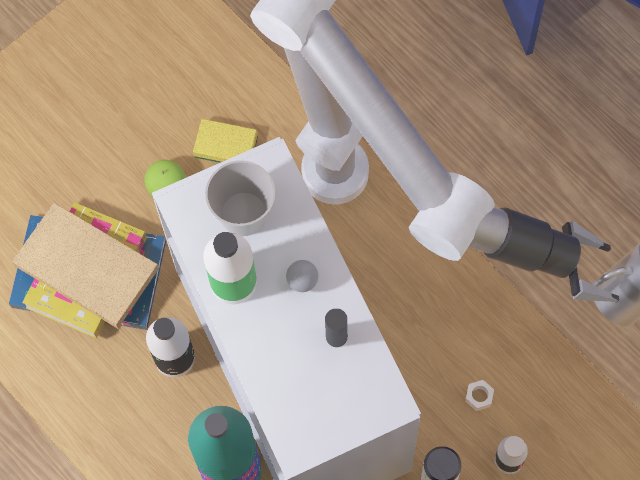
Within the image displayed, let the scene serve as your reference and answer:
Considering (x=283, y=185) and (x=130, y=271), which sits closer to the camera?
(x=283, y=185)

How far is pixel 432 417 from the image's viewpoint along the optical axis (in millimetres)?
2557

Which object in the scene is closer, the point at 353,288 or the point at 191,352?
the point at 353,288

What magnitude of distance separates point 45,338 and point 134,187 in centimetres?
27.7

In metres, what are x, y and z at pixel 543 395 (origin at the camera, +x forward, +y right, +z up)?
(2.565, 0.335, -0.233)

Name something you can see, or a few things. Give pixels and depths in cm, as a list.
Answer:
- bottle (230,268): 214.7 cm
- cylinder (336,327): 216.5 cm

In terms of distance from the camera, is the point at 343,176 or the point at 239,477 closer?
the point at 239,477

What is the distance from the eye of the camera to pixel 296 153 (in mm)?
2702

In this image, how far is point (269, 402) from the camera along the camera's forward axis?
221.7 cm

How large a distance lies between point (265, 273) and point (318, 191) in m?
0.393

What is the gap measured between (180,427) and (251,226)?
0.459 meters

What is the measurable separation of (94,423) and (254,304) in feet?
1.433

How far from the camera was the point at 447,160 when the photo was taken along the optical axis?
10.987 ft

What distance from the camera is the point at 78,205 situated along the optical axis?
2.624 metres

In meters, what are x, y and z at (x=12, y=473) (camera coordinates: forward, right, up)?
(3.160, -0.568, -0.432)

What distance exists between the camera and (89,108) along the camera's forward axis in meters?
2.734

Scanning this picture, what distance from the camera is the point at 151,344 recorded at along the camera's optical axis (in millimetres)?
2475

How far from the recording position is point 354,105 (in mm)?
2205
